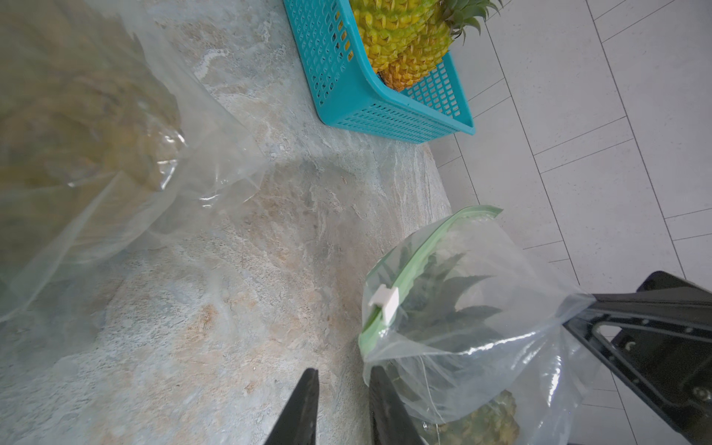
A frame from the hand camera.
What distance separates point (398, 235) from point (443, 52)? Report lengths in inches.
12.0 in
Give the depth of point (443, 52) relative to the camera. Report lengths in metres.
0.418 m
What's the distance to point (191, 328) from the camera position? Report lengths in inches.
6.8 in
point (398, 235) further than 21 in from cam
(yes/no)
No
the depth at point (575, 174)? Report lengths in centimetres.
46.7 cm
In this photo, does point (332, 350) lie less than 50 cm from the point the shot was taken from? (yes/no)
Yes
